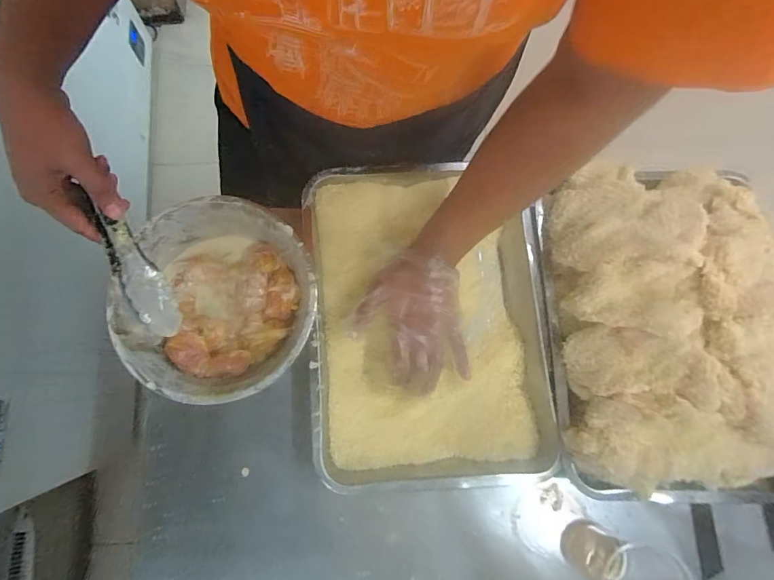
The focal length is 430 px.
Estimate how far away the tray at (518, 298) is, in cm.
53.3
